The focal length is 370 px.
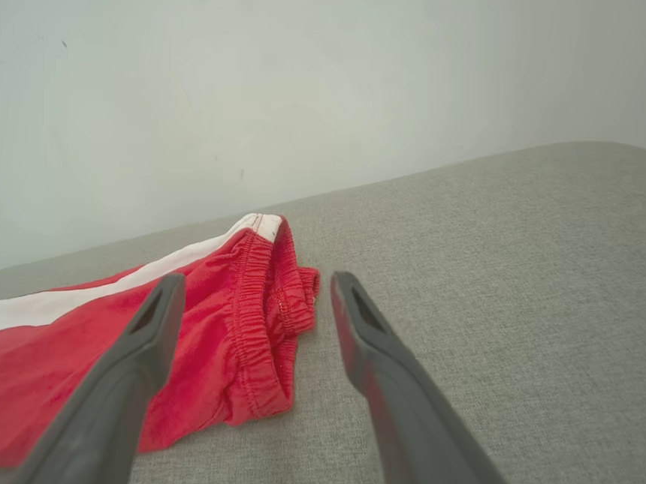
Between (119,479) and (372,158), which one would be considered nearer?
(119,479)

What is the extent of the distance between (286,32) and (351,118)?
13.6cm

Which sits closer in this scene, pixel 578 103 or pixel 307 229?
pixel 307 229

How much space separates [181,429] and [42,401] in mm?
103

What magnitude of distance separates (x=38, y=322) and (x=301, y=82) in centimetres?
41.6

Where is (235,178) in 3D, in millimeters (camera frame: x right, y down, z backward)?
(-132, -97, -559)

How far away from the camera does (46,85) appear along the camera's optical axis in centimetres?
47.9

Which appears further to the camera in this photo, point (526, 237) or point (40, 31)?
point (40, 31)

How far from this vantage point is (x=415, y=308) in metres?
0.232

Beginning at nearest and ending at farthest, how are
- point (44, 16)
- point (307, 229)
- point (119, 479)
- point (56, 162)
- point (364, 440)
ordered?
point (119, 479) < point (364, 440) < point (307, 229) < point (44, 16) < point (56, 162)

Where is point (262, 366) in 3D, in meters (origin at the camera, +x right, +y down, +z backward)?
(-0.028, 0.060, -0.171)

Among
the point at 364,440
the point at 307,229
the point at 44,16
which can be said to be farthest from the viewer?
the point at 44,16

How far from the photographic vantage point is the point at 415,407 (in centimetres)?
6.7

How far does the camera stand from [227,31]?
473mm

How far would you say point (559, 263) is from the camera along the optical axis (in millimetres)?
248

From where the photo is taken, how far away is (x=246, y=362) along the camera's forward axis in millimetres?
172

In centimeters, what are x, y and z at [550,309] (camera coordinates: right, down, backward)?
(12.6, 3.8, -21.7)

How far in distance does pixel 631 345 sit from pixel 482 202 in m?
0.163

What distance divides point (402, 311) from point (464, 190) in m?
0.172

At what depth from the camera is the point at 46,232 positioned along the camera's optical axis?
577 millimetres

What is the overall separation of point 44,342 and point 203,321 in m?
0.141

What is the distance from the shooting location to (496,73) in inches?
20.36

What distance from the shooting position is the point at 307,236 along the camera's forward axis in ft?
1.086
